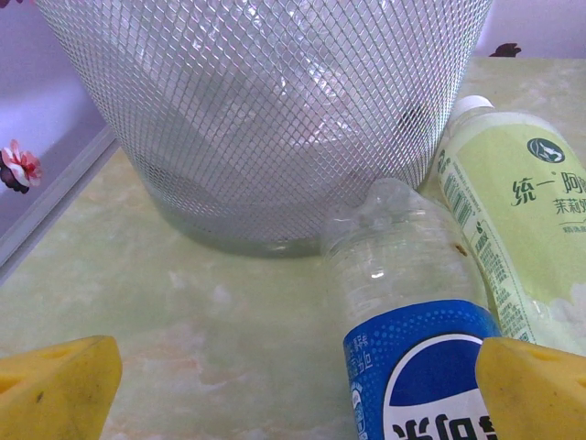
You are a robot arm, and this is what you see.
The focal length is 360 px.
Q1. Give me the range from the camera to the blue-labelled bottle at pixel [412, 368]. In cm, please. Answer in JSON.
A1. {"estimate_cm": 10.9}

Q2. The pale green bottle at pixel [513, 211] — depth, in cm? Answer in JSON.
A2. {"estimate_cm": 15.3}

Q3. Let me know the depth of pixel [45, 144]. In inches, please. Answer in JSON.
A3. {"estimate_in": 12.9}

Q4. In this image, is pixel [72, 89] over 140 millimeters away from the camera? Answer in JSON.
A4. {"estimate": true}

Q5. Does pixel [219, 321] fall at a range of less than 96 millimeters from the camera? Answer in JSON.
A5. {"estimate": false}

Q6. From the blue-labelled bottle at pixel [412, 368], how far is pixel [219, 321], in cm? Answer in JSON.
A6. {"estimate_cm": 10.6}

